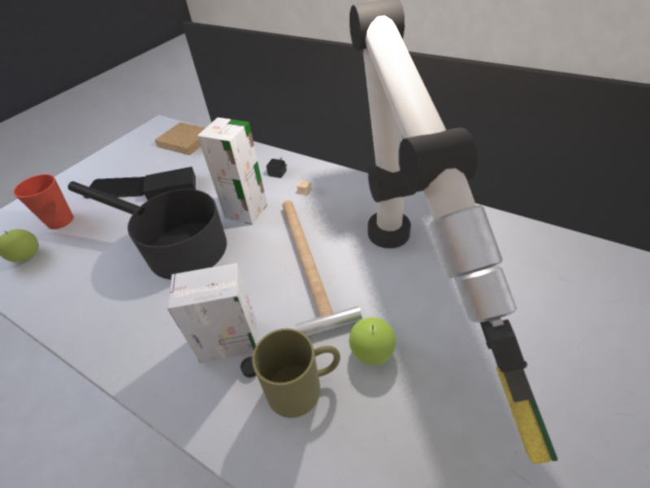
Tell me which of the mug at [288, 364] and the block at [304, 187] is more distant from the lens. Checking the mug at [288, 364] against the block at [304, 187], the farther from the camera turns out to be the block.
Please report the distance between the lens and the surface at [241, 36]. From the lens, the surface at [241, 36] is about 1169 millimetres away.
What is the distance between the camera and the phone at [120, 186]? Along the camera's viewing axis, the phone at [120, 186] is 998 millimetres out.
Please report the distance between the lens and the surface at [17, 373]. The camera is separated from the surface at [17, 373] by 1465 millimetres.
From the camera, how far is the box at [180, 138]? Looking through the camera, the box at [180, 138] is about 1114 millimetres away.
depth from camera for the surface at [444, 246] The camera sees the surface at [444, 246] at a depth of 452 millimetres.
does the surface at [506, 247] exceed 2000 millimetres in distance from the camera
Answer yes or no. No.
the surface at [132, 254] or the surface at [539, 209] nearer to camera In the comparison between the surface at [132, 254] and the surface at [539, 209], the closer to the camera is the surface at [132, 254].
